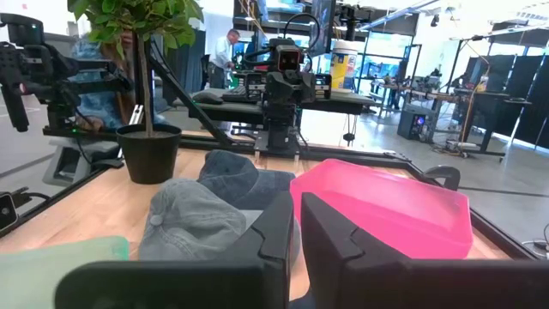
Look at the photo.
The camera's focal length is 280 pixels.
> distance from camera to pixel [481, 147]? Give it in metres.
approximately 3.889 m
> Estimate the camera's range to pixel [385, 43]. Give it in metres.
approximately 4.805 m
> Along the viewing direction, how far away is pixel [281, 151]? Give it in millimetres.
approximately 749 mm
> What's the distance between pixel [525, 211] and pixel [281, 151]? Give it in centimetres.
approximately 281.3 cm
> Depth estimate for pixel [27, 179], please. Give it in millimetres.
approximately 2173 mm
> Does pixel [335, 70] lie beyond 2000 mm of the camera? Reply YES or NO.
NO
